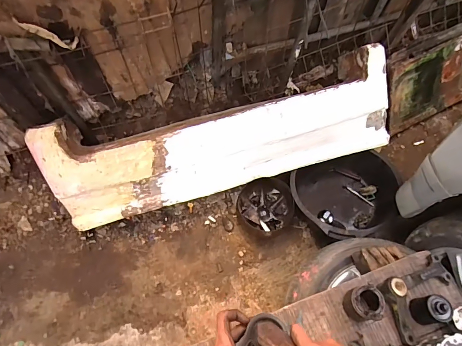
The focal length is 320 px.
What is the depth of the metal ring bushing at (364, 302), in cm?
76.6
